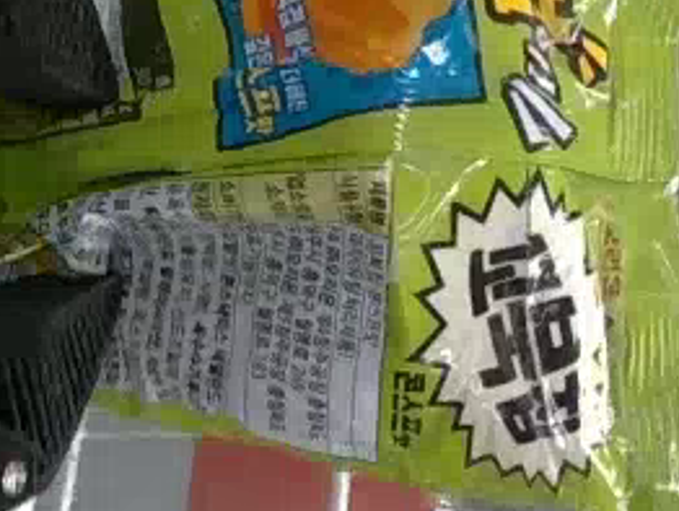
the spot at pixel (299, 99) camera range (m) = 0.147
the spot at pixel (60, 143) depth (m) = 0.166
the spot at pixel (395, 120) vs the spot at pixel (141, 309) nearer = spot at pixel (395, 120)
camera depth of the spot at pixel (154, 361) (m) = 0.171
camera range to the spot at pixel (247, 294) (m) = 0.158
